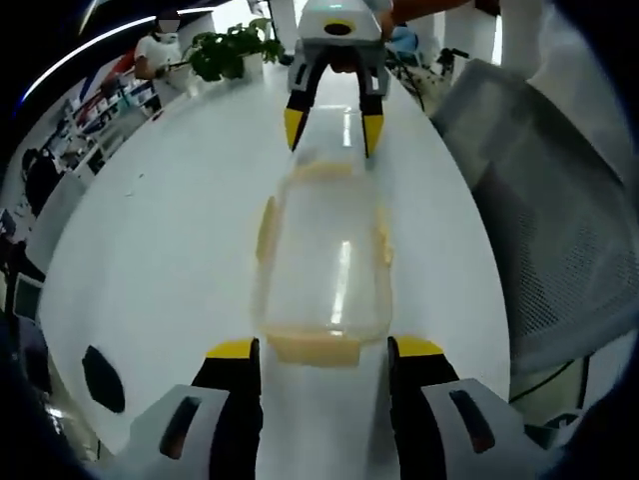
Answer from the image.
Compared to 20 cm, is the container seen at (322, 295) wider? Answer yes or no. No.
